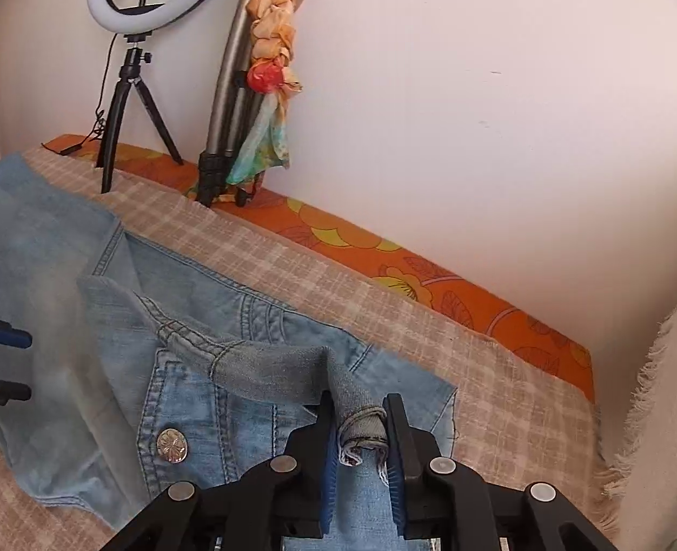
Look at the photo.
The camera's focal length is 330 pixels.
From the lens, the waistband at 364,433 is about 91 mm away.
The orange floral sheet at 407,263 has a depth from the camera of 420 mm.
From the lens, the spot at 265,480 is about 67 mm away.
